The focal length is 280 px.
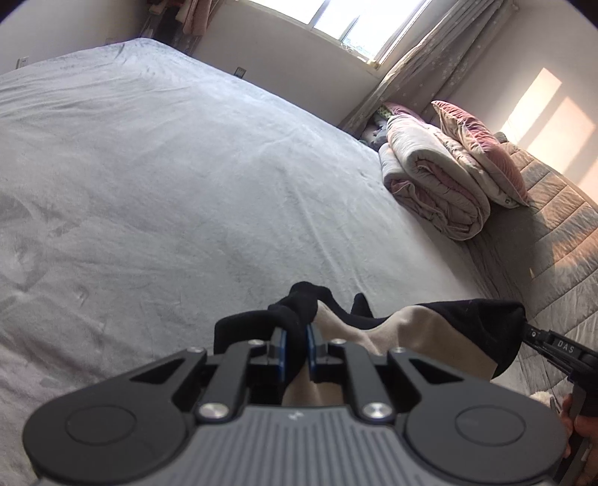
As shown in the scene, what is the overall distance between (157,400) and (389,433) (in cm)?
5.7

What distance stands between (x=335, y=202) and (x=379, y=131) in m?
1.374

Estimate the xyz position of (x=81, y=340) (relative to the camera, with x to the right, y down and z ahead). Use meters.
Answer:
(-0.214, 0.076, 0.214)

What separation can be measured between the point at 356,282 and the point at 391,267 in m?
0.157

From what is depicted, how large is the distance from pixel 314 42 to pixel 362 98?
65.3cm

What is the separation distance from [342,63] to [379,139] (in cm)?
92.2

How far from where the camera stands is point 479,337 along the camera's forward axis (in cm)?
22.5

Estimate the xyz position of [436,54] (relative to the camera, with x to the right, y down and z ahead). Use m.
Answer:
(1.199, -1.769, 1.631)

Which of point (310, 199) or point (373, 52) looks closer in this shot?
point (310, 199)

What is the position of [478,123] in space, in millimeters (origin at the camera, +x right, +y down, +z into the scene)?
(860, -653, 971)

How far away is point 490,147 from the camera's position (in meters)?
0.844

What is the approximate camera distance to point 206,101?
2.552ft

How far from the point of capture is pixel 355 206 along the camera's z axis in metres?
0.768

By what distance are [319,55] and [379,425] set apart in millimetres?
2565

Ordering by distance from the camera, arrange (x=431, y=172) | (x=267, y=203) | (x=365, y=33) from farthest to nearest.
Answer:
(x=365, y=33) → (x=431, y=172) → (x=267, y=203)

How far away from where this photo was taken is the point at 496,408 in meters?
0.051

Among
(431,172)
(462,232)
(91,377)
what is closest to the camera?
(91,377)

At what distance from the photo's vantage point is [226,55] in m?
1.882

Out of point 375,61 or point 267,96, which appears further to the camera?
point 375,61

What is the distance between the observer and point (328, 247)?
0.554 m

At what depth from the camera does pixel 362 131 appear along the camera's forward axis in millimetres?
2105

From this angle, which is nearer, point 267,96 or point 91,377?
point 91,377

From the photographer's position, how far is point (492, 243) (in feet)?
3.412
